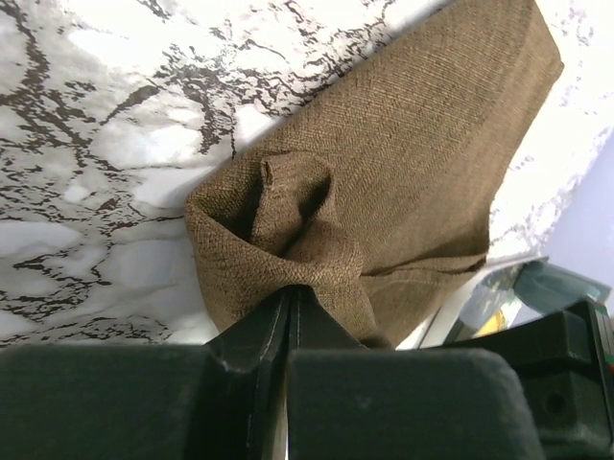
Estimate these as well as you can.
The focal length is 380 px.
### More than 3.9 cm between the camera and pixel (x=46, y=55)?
Yes.

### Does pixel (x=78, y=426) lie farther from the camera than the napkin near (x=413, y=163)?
No.

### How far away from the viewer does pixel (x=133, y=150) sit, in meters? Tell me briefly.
From the lens, pixel (x=133, y=150) is about 0.092 m away.

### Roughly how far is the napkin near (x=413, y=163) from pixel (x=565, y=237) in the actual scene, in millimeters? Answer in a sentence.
In the real scene, the napkin near (x=413, y=163) and pixel (x=565, y=237) are separated by 675 mm, point to point.

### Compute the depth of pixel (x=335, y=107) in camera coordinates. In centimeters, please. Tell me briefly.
The camera sees pixel (x=335, y=107) at a depth of 12.7 cm.

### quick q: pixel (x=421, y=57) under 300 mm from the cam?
Yes.

